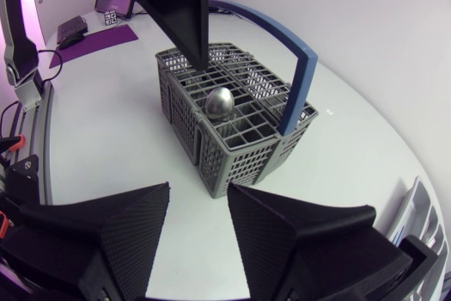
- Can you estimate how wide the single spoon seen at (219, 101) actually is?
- I'd estimate 2.8 centimeters.
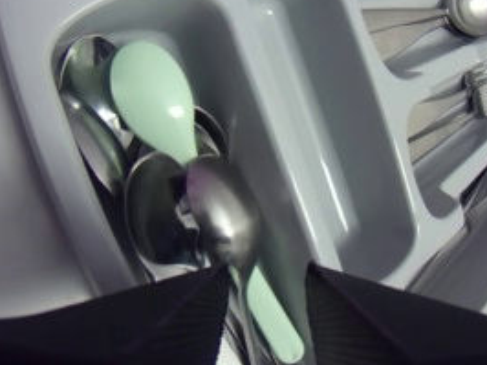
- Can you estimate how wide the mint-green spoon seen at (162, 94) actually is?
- I'd estimate 2.5 centimeters.
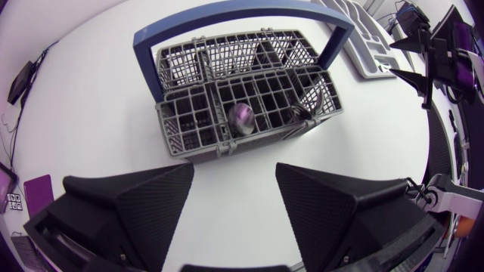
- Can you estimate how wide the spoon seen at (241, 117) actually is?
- I'd estimate 2.4 centimeters.
